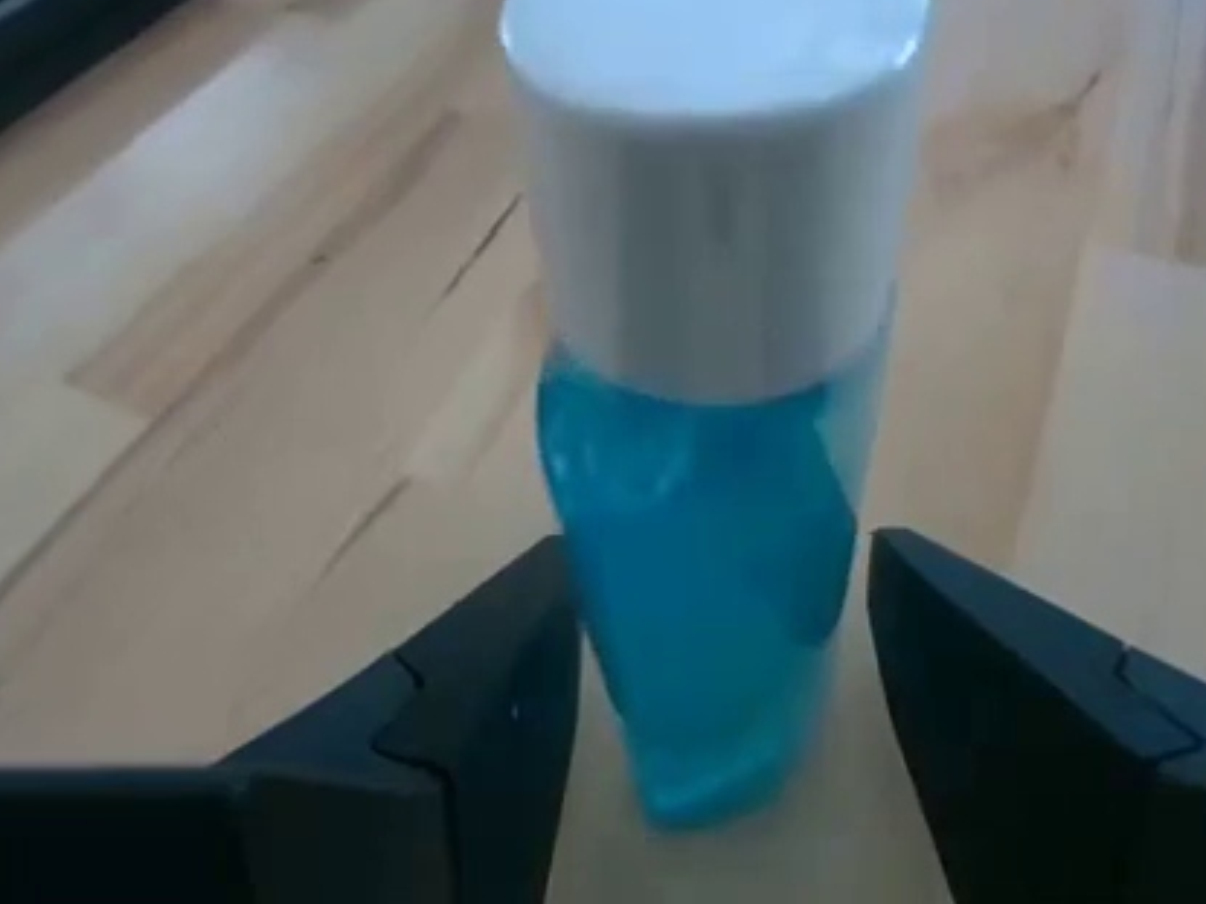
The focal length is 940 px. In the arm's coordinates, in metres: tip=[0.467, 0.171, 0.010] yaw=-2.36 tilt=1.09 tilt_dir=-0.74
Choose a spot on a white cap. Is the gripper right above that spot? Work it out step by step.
White cap: at (751, 132)
Spot straight below the gripper: (738, 556)
Error right in the image ≈ 0.001 m
Error up in the image ≈ -0.011 m, after correcting for the viewing angle (in raw pixels, the point is above the landing spot)
Image right, in the arm's axes = (cos(yaw), sin(yaw)) = (cos(-2.36), sin(-2.36)) = (-0.710, -0.704)
Image up, in the arm's axes = (-sin(yaw), cos(yaw)) = (0.704, -0.710)
Move = error right * image right + error up * image up = 0.001 * (-0.710, -0.704) + (-0.011) * (0.704, -0.710) = (-0.008, 0.007) m
Target = tip + move = (0.467, 0.171) + (-0.008, 0.007) = (0.459, 0.178) m
Distance to move = sqrt((-0.008)^2 + 0.007^2) = 0.011 m
Lined up (within 0.02 m)? 0.011 < 0.02, so yes
